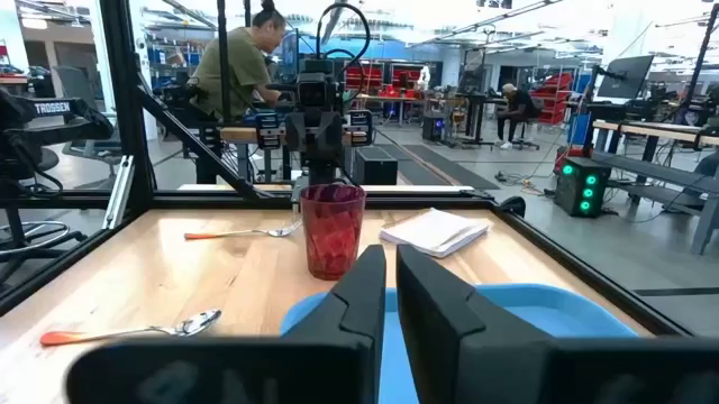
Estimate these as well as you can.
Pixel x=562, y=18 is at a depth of 4.82 m.
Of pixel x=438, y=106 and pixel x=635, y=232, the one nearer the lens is pixel x=635, y=232.
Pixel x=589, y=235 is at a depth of 2.75 m.
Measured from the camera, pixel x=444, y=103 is 5.14 m away.
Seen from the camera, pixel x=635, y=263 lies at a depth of 2.34 m.
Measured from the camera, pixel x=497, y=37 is 5.04 m away.
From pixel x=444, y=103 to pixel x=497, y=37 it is 1.15 m.
